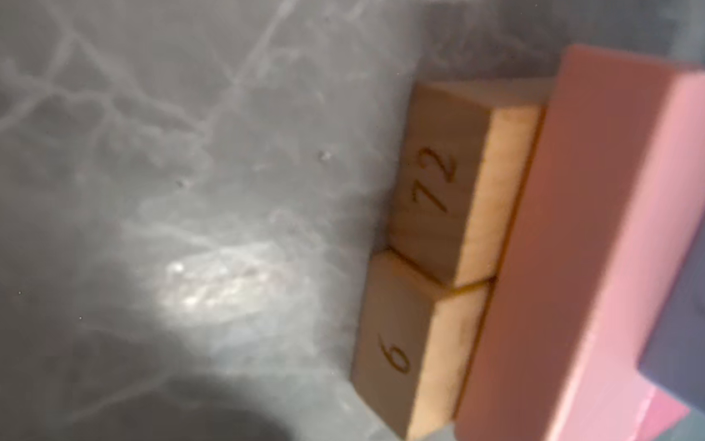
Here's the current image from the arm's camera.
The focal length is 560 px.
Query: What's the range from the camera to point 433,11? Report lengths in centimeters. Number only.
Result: 7.9
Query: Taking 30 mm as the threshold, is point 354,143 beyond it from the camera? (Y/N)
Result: Y
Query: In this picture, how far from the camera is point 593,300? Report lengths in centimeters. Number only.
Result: 7.6
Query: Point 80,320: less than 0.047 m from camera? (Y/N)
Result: N
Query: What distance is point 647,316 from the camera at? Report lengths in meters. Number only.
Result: 0.086
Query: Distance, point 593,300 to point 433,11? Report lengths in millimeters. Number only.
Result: 42
